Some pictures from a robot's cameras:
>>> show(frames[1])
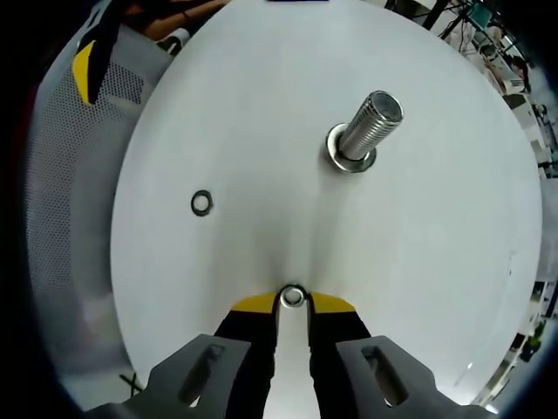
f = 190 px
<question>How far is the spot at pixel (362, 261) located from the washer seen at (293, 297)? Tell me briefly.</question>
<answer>About 5.6 cm, straight-line.</answer>
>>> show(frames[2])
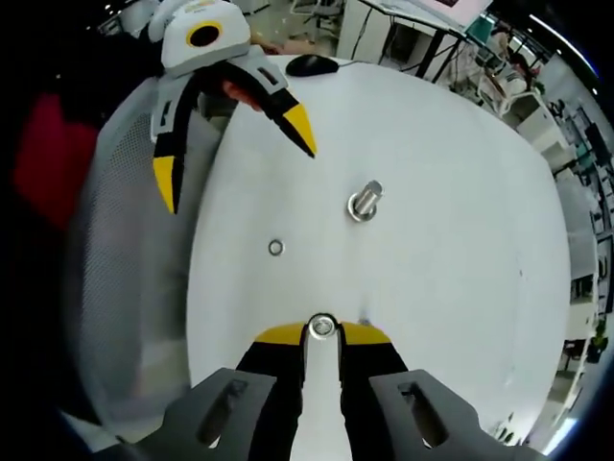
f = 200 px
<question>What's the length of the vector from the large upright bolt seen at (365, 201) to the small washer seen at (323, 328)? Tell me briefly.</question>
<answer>About 13.5 cm apart.</answer>
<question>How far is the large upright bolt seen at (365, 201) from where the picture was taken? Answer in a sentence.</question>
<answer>It's roughly 20.7 cm from the lens.</answer>
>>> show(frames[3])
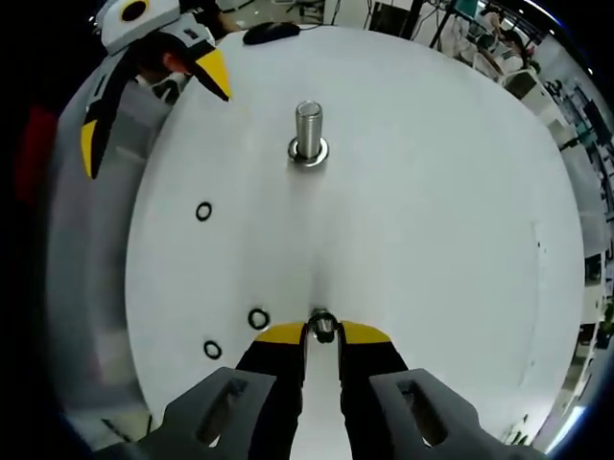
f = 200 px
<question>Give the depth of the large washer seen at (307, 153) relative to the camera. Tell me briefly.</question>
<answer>Depth: 16.0 cm.</answer>
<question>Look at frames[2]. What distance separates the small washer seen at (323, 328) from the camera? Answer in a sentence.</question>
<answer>It's roughly 12.5 cm from the lens.</answer>
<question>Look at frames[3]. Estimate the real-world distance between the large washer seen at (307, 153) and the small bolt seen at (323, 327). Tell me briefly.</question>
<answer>About 13.4 cm, straight-line.</answer>
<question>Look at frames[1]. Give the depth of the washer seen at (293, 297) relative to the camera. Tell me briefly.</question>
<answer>Maybe 12.3 cm.</answer>
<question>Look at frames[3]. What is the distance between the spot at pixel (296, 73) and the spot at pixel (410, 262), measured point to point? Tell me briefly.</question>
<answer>Straight line: 27.2 cm.</answer>
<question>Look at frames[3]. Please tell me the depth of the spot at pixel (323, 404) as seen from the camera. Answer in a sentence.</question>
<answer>It's roughly 13.7 cm from the lens.</answer>
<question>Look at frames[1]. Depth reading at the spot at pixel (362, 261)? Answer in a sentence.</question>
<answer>That's 12.4 cm.</answer>
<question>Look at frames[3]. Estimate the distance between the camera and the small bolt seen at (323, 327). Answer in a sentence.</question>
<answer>That's 12.2 cm.</answer>
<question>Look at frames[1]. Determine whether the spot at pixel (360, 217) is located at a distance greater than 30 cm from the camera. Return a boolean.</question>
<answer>False</answer>
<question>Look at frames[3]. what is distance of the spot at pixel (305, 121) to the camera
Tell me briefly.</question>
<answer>12.5 cm from the camera.</answer>
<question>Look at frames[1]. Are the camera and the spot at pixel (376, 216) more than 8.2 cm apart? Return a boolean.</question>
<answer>True</answer>
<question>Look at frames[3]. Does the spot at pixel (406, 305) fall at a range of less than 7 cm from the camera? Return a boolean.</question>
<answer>False</answer>
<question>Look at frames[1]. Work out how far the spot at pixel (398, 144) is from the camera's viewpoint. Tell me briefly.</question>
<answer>12.8 cm.</answer>
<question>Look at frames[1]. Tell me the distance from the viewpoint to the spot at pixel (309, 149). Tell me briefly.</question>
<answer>About 12.8 cm.</answer>
